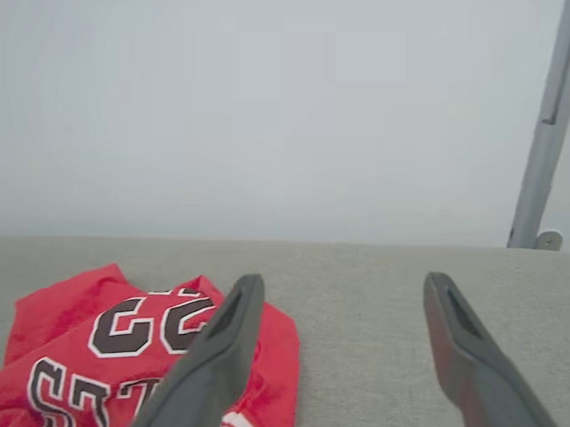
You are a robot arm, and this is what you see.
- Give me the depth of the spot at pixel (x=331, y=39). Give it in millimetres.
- It's 533 millimetres away.
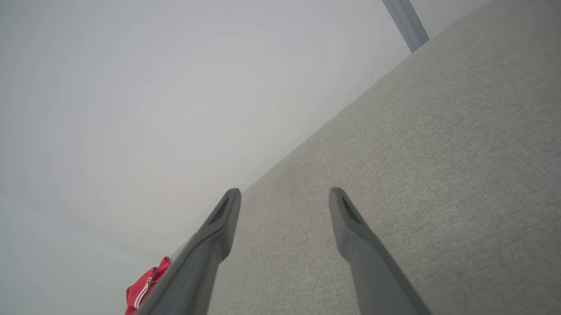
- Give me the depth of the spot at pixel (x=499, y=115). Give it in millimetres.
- It's 191 millimetres away.
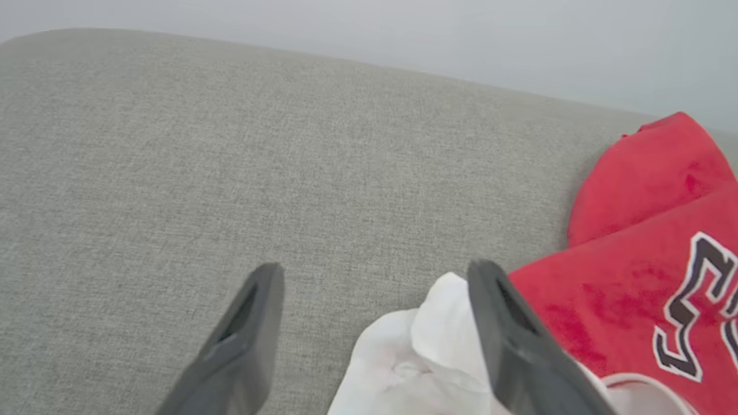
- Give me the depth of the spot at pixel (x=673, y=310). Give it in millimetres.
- It's 203 millimetres away.
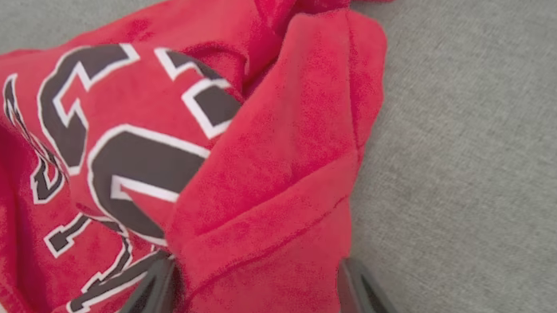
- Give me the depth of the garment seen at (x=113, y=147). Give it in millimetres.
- It's 115 millimetres away.
